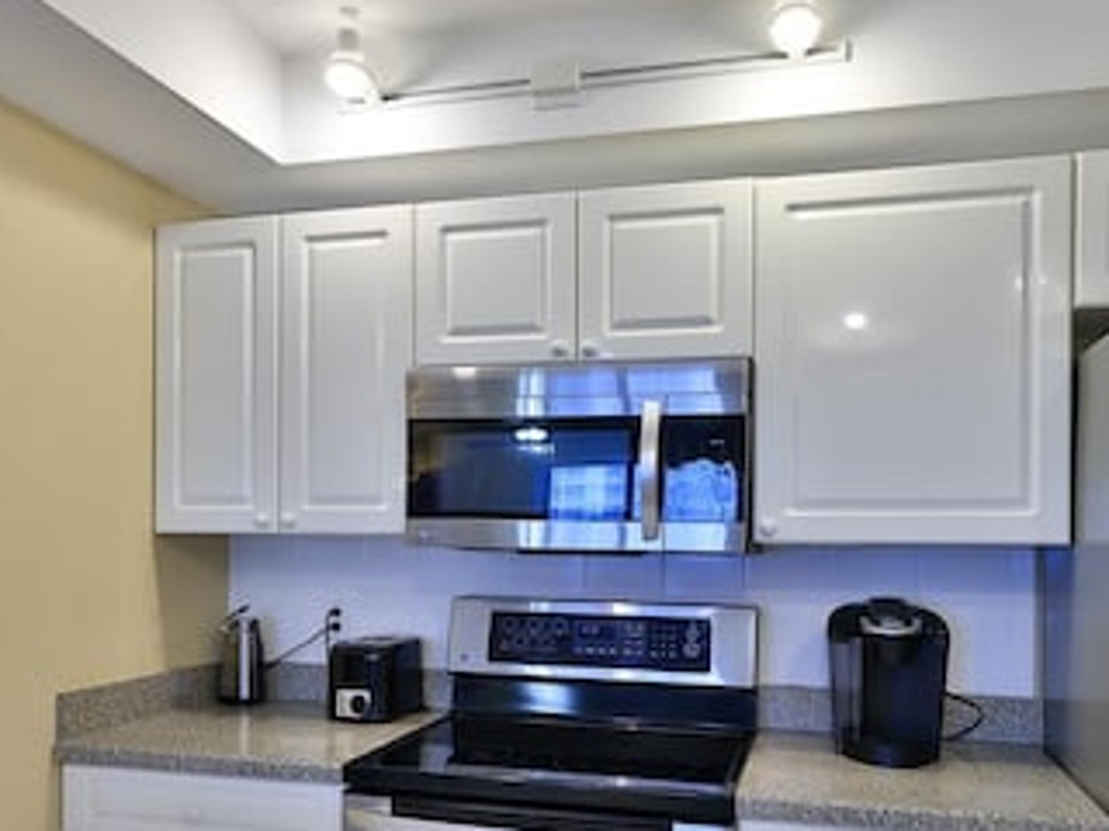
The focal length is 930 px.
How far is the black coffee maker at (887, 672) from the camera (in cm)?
195.7
